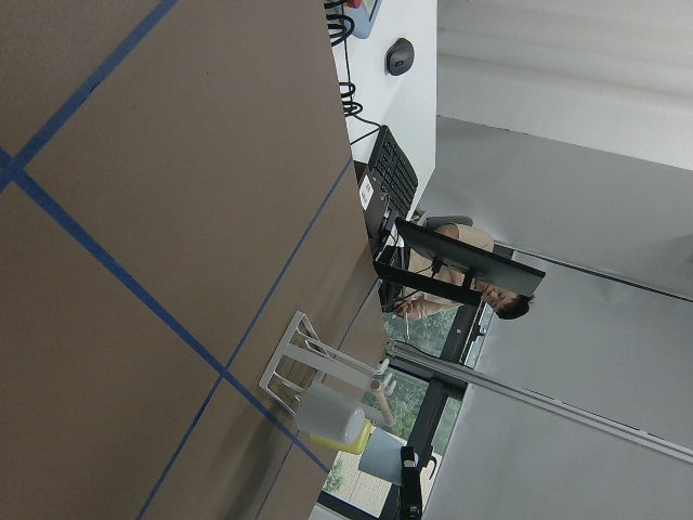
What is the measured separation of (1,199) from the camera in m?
0.322

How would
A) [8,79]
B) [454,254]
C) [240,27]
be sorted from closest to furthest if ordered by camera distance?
[8,79] → [240,27] → [454,254]

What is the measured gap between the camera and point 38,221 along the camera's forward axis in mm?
350

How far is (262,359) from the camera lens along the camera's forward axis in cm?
75.0

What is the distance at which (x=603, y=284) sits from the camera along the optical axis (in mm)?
2867

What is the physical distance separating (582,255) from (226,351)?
8.568 feet

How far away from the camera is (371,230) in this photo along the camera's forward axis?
1.162 m

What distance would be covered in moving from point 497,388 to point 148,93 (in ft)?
3.979

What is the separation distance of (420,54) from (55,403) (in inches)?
46.66

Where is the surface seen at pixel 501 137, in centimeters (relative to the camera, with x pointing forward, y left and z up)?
(233.6, -71.8, 58.4)

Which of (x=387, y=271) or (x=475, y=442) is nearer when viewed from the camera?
(x=387, y=271)

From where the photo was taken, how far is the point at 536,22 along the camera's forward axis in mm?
2466

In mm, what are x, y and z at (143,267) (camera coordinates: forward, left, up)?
(461, 186, -4)

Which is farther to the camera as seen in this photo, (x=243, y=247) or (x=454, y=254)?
(x=454, y=254)

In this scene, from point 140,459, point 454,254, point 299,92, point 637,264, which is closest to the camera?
point 140,459

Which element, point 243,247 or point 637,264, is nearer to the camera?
point 243,247

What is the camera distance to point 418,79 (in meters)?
1.345

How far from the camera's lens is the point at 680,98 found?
2199 millimetres

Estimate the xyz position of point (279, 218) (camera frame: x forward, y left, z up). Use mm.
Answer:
(666, 89, 59)

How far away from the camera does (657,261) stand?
8.483 ft

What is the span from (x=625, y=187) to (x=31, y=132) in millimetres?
2447

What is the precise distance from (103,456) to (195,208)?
257mm

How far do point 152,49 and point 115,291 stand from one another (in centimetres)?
20.3
